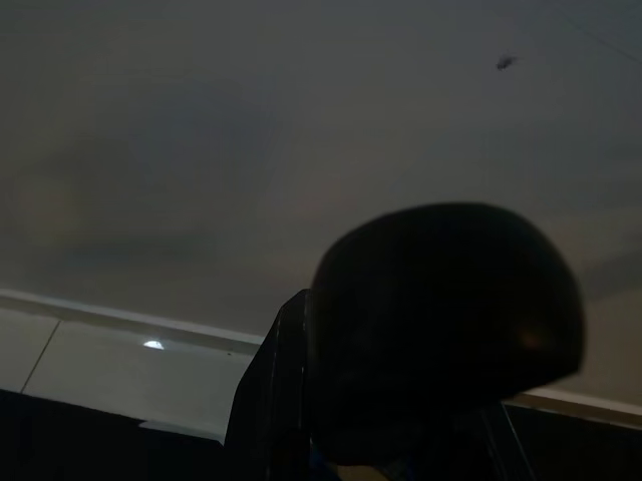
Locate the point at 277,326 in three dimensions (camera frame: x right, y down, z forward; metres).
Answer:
(-0.010, 0.018, 0.083)

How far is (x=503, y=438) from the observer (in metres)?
0.067

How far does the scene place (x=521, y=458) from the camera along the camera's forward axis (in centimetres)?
7.2

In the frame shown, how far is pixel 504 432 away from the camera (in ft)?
0.233

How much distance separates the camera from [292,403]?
6.7 centimetres

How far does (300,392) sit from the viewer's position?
6.9 centimetres

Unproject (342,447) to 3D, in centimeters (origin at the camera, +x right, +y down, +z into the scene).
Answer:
(0.3, 3.6, 7.1)

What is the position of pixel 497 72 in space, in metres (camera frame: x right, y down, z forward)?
(0.103, -0.101, 0.242)

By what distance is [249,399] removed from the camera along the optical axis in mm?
71

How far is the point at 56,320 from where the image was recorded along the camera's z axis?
0.702 metres

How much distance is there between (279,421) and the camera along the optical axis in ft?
0.212

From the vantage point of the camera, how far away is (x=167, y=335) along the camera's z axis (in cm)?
68.7
